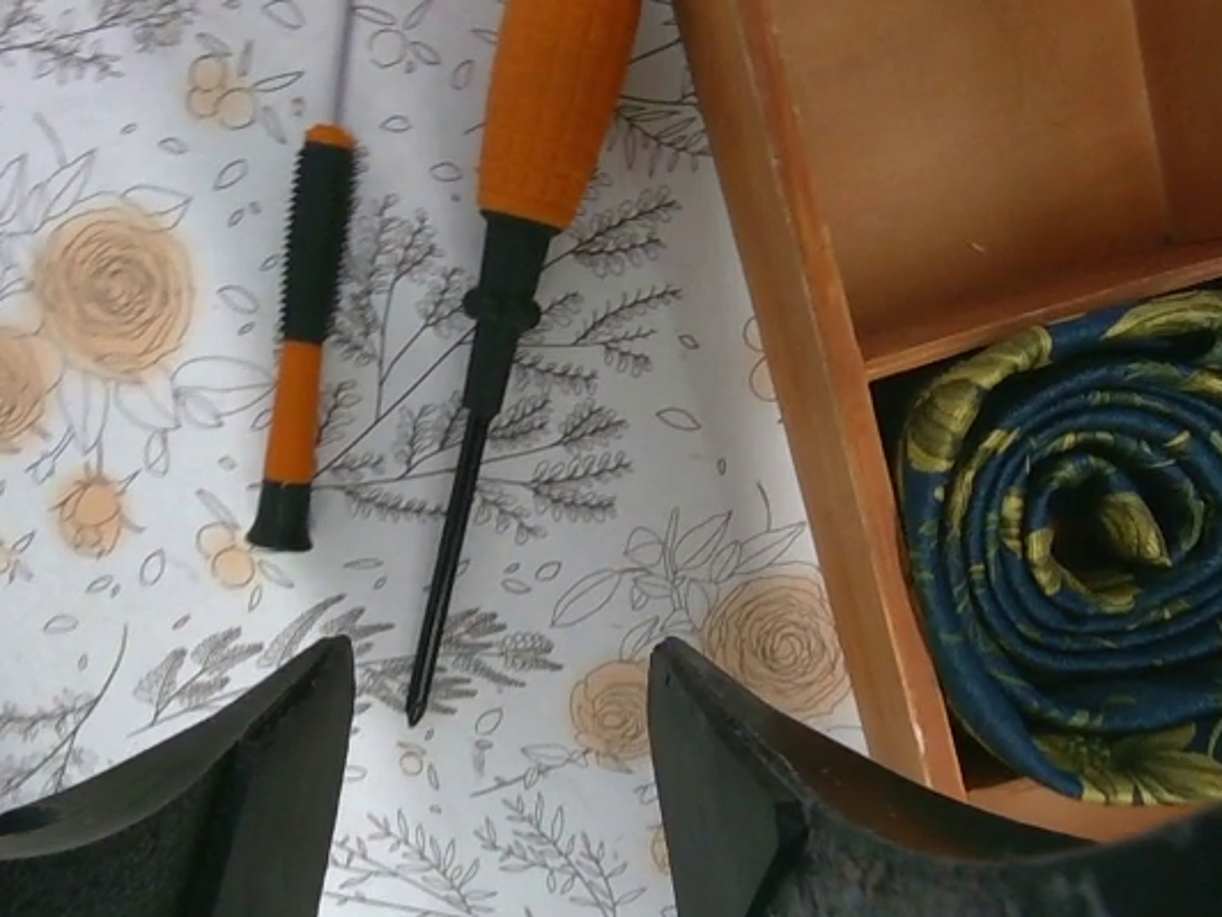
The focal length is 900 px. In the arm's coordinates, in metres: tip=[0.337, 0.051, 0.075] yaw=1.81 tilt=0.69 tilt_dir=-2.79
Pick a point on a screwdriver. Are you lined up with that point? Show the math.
Screwdriver: at (322, 194)
Spot straight below the gripper: (529, 570)
Gap right in the image ≈ -0.045 m
Gap up in the image ≈ 0.086 m
Image right, in the arm's axes = (cos(yaw), sin(yaw)) = (cos(1.81), sin(1.81)) = (-0.237, 0.972)
Image up, in the arm's axes = (-sin(yaw), cos(yaw)) = (-0.972, -0.237)
Move = gap right × image right + gap up × image up = -0.045 × (-0.237, 0.972) + 0.086 × (-0.972, -0.237) = (-0.073, -0.064) m
Target = tip + move = (0.337, 0.051) + (-0.073, -0.064) = (0.264, -0.013) m
Length of the move = √((-0.073)² + (-0.064)²) = 0.097 m
Lined up (within 0.02 m)? 0.097 ≥ 0.02, so no
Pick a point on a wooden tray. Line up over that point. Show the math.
Wooden tray: at (961, 164)
Spot straight below the gripper: (529, 570)
Gap right in the image ≈ 0.092 m
Gap up in the image ≈ 0.090 m
Image right, in the arm's axes = (cos(yaw), sin(yaw)) = (cos(1.81), sin(1.81)) = (-0.237, 0.972)
Image up, in the arm's axes = (-sin(yaw), cos(yaw)) = (-0.972, -0.237)
Move = gap right × image right + gap up × image up = 0.092 × (-0.237, 0.972) + 0.090 × (-0.972, -0.237) = (-0.109, 0.068) m
Target = tip + move = (0.337, 0.051) + (-0.109, 0.068) = (0.228, 0.119) m
Length of the move = √((-0.109)² + 0.068²) = 0.128 m
Lined up already (within 0.02 m)? 0.128 ≥ 0.02, so no
